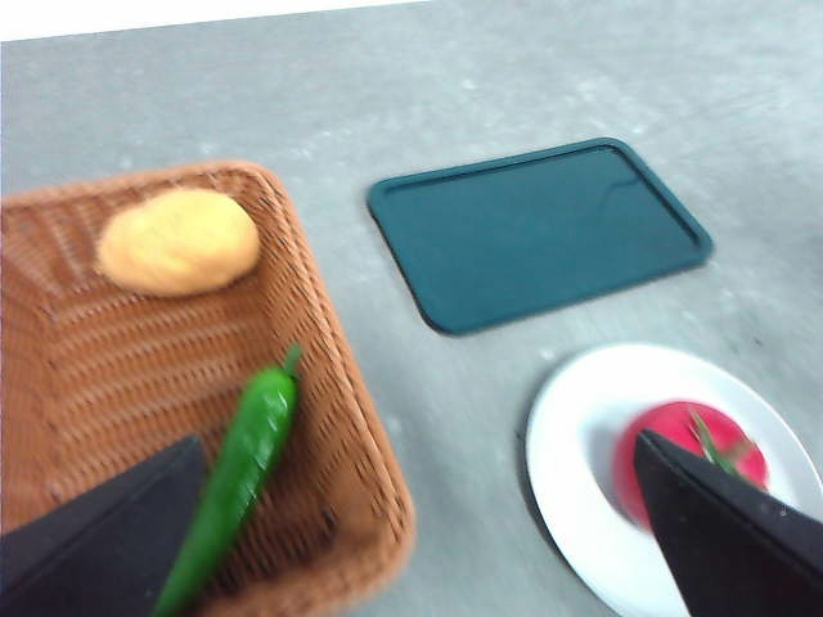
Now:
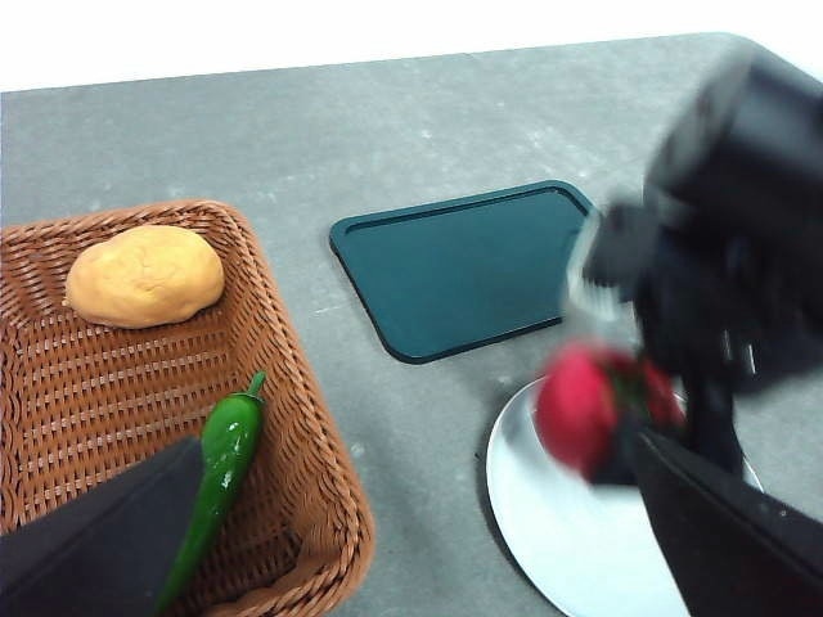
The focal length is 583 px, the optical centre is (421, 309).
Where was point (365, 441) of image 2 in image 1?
[404, 417]
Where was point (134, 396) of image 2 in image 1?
[170, 366]
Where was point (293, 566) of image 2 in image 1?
[331, 546]
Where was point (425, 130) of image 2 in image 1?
[467, 80]
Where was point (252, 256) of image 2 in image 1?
[288, 223]
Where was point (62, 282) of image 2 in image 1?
[95, 247]
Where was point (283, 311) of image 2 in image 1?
[320, 283]
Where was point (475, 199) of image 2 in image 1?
[520, 159]
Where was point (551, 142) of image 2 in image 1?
[603, 93]
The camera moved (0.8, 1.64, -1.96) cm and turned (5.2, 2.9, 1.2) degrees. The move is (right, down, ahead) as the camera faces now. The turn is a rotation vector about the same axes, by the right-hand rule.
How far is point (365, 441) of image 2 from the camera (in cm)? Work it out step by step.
In image 1: (404, 417)
Lens distortion: small
With the camera's turn undone = (404, 417) rotated by (-5.2, -2.9, -1.2) degrees = (377, 474)
Disparity in y = 474 − 441 = 33 px
Pixels from centre = 474 − 309 = 165 px
Depth = (focal length × move down − pixels from centre × move ahead) ÷ disparity = (583 × 1.64 − 165 × (-1.96)) ÷ 33 = (956.12 − (-323.4)) ÷ 33 = 1279.52 ÷ 33 = 38.8 cm
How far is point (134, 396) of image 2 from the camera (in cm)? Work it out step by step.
In image 1: (170, 366)
Lens distortion: small
With the camera's turn undone = (170, 366) rotated by (-5.2, -2.9, -1.2) degrees = (132, 428)
Disparity in y = 428 − 396 = 32 px
Pixels from centre = 428 − 309 = 119 px
Depth = (focal length × move down − pixels from centre × move ahead) ÷ disparity = (583 × 1.64 − 119 × (-1.96)) ÷ 32 = (956.12 − (-233.24)) ÷ 32 = 1189.36 ÷ 32 = 37.2 cm
